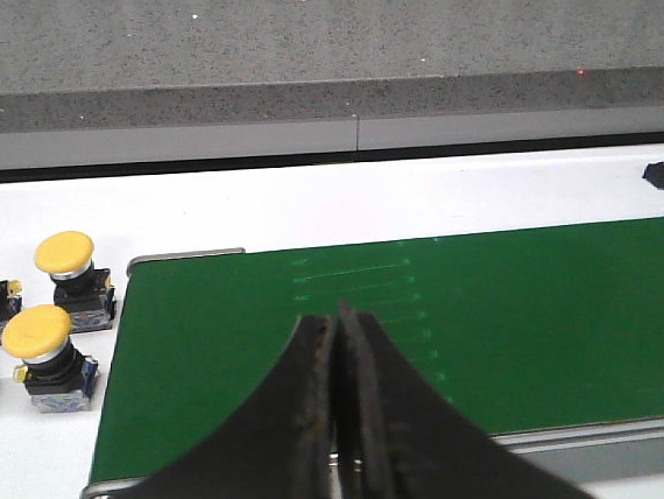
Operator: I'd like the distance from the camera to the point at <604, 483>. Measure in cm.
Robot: 35.6 cm.
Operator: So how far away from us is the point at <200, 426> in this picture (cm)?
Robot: 31.0 cm.
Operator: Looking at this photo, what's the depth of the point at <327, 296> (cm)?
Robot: 37.2 cm.
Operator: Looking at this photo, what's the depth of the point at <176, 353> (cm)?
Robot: 34.3 cm.
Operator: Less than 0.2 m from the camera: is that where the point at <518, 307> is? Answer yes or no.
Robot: No.
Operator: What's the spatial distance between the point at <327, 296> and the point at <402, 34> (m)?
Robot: 0.340 m.
